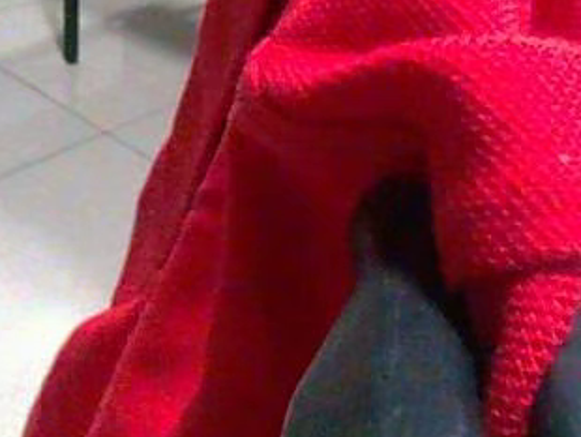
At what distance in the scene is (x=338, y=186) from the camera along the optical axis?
3.50 inches

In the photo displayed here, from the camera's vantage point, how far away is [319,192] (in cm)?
9.2

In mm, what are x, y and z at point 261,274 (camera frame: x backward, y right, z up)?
(-105, -4, -7)

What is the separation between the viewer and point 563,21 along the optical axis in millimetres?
85

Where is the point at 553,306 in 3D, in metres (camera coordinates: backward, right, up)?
(-0.059, 0.021, -0.007)

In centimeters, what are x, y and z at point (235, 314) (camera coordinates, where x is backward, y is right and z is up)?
(-10.9, -0.7, -1.3)

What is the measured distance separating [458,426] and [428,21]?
0.136 feet

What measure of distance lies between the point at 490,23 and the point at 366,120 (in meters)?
0.017

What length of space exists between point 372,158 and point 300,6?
0.86 inches

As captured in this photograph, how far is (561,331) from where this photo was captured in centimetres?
5.9

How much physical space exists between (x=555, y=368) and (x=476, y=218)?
13mm

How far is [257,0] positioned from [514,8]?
66 mm

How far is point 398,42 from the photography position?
0.077 m

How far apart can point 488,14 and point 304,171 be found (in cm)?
2.8

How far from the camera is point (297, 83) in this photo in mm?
83

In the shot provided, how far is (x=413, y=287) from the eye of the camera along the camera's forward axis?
0.065 metres

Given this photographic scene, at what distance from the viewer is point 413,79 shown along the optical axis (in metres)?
0.068

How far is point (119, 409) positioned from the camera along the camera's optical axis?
0.124 metres
